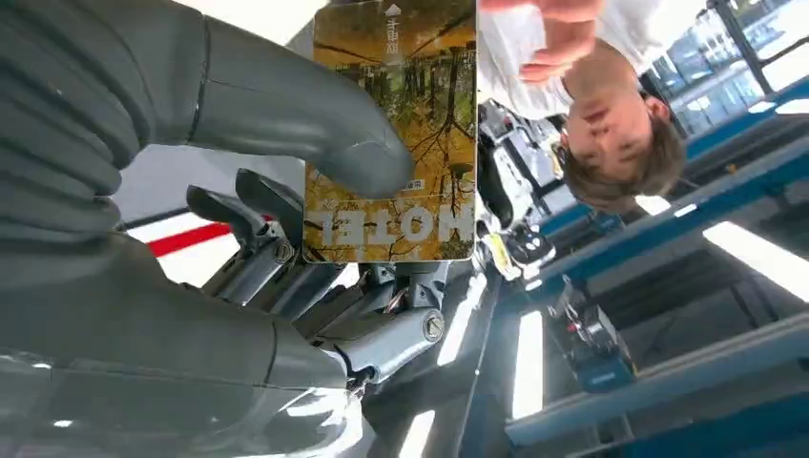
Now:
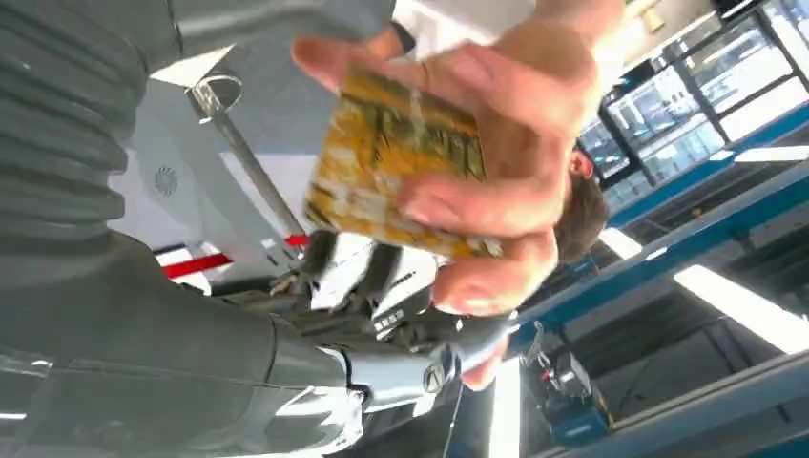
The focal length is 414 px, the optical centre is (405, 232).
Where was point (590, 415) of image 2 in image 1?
[615, 364]
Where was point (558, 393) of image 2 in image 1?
[584, 344]
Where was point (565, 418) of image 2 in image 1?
[590, 366]
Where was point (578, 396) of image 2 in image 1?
[604, 346]
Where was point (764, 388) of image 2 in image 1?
[790, 341]
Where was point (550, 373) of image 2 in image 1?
[578, 325]
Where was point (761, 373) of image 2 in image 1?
[788, 327]
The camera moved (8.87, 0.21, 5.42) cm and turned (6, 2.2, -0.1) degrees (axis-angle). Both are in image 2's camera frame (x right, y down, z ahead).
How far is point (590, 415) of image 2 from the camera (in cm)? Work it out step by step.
Same point in image 1: (615, 364)
Lens distortion: small
Without the rotation = (615, 364) rotated by (-6, -2.2, 0.1) degrees = (603, 411)
Parallax in x = 603 - 590 = 13 px
Pixels from centre = 603 - 405 = 198 px
Depth = (focal length * move right - pixels from centre * move ahead) / parallax = (414 * 8.87 - 198 * 5.42) / 13 = (3672.18 - 1073.16) / 13 = 2599.02 / 13 = 199.9 cm
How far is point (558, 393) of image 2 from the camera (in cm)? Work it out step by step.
Same point in image 1: (584, 344)
Lens distortion: small
Without the rotation = (584, 344) rotated by (-6, -2.2, 0.1) degrees = (571, 390)
Parallax in x = 571 - 558 = 13 px
Pixels from centre = 571 - 405 = 166 px
Depth = (focal length * move right - pixels from centre * move ahead) / parallax = (414 * 8.87 - 166 * 5.42) / 13 = (3672.18 - 899.72) / 13 = 2772.46 / 13 = 213.3 cm
